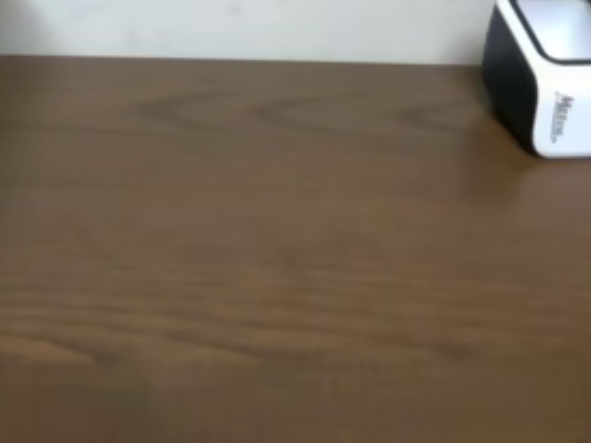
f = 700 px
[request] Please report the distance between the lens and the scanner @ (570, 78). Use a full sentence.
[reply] The scanner @ (570, 78) has a depth from the camera of 18.5 in.
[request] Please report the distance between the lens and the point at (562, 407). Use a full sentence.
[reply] The point at (562, 407) has a depth from the camera of 12.6 in.
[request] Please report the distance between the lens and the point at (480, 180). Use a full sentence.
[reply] The point at (480, 180) has a depth from the camera of 18.6 in.
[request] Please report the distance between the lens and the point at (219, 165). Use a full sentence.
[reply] The point at (219, 165) has a depth from the camera of 18.4 in.
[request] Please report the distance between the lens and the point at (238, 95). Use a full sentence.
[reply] The point at (238, 95) has a depth from the camera of 21.8 in.
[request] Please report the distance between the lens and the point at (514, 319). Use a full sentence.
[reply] The point at (514, 319) has a depth from the camera of 14.4 in.
